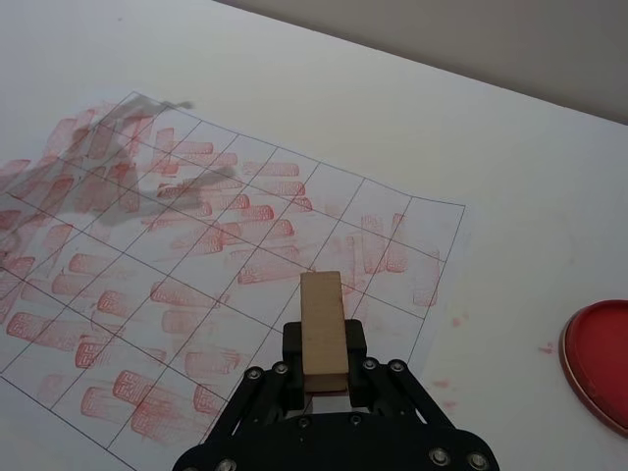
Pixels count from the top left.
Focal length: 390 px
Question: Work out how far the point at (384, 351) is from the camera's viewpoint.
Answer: 19.5 centimeters

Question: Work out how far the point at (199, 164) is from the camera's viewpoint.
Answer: 26.3 centimeters

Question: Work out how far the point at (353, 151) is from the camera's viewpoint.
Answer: 26.8 centimeters

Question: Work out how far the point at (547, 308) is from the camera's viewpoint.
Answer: 20.9 centimeters

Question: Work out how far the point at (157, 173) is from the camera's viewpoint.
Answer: 25.9 centimeters

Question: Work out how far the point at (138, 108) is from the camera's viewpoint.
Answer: 29.4 centimeters

